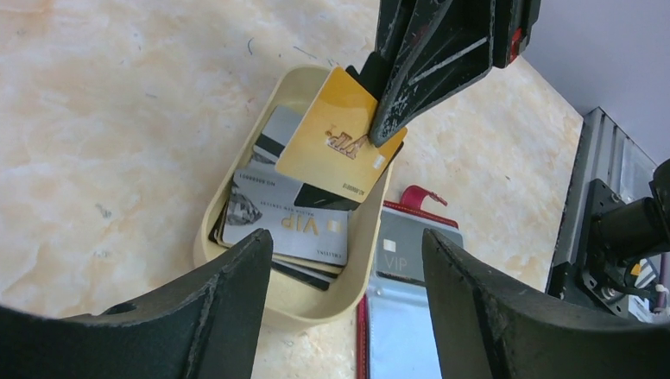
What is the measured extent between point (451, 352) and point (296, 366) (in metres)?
0.15

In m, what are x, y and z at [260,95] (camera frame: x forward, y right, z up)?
(0.309, -0.061, 0.077)

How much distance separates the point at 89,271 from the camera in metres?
0.20

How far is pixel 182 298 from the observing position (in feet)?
0.26

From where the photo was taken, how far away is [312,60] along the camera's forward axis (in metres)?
0.36

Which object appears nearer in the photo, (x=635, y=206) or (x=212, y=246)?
(x=212, y=246)

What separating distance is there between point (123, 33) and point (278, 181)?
0.16 m

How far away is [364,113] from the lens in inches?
7.43

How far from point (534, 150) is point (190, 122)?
0.42 meters

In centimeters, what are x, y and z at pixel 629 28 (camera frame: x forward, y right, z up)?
(55.9, 45.7, 24.9)

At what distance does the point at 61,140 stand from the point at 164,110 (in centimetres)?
6.4

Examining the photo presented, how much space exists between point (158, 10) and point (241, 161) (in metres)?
0.15

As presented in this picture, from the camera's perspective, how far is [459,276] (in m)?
0.10

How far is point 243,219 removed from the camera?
23.8 centimetres

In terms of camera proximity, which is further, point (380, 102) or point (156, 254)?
point (156, 254)

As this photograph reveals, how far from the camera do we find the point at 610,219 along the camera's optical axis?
0.42 metres

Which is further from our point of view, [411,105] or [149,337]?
[411,105]

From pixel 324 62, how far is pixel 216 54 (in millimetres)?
105

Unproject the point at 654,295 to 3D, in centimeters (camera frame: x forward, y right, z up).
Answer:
(43.7, 38.7, -12.9)

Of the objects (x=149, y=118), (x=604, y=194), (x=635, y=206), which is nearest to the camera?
(x=149, y=118)

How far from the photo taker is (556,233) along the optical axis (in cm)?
41.6

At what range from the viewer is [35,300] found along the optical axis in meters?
0.18

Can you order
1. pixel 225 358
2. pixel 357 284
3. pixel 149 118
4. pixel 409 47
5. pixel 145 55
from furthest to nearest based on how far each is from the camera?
pixel 145 55 → pixel 149 118 → pixel 357 284 → pixel 409 47 → pixel 225 358
